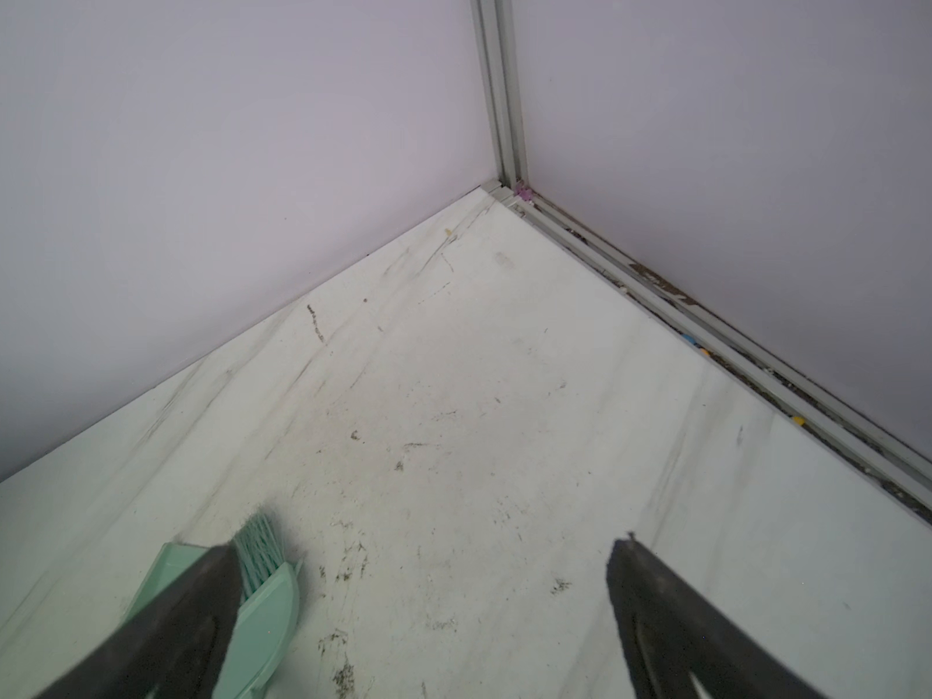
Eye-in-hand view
For the TCP to aim directly at the green brush at 261,632, the required in-plane correction is 4.5 inches left and 8.9 inches down.
The camera sees the green brush at 261,632 at a depth of 11.5 inches.
